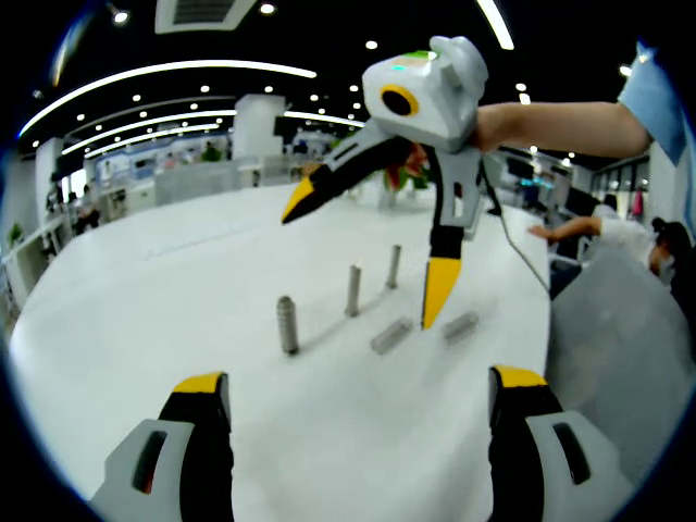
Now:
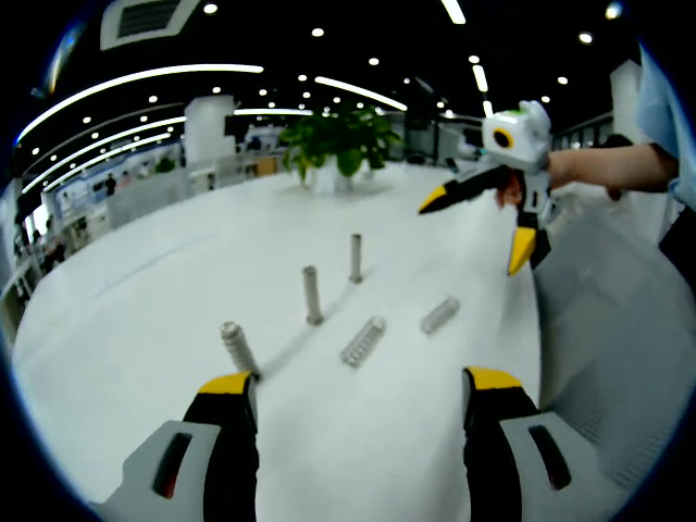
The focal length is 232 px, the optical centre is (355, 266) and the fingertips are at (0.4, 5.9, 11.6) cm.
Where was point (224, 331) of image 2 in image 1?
[279, 302]
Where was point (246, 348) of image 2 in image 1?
[294, 322]
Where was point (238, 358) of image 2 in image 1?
[286, 328]
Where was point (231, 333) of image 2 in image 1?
[285, 305]
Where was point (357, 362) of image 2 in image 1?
[384, 352]
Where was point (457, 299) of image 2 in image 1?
[477, 315]
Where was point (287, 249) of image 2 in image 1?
[330, 251]
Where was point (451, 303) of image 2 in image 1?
[472, 318]
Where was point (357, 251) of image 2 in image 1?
[396, 261]
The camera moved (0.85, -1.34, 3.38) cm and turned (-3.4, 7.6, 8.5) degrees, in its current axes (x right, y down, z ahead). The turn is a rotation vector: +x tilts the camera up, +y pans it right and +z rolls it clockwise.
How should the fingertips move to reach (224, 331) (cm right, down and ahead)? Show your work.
Same point in image 1: (279, 302)
Lens distortion: too large to triangulate
Depth by eye ≈ 12.2 cm
Right of the camera ≈ -8.0 cm
Down from the camera ≈ 4.0 cm
From the fingertips = (right, down, depth) − fingertips = (-8.0, 4.0, 12.2) − (0.4, 5.9, 11.6) = (-8.4, -1.9, 0.6) cm
Between the fingers? no
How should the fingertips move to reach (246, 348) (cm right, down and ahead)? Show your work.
Same point in image 1: (294, 322)
Lens distortion: too large to triangulate
Depth by eye ≈ 13.6 cm
Right of the camera ≈ -7.3 cm
Down from the camera ≈ 5.5 cm
From the fingertips = (right, down, depth) − fingertips = (-7.3, 5.5, 13.6) − (0.4, 5.9, 11.6) = (-7.7, -0.4, 2.0) cm
Between the fingers? no
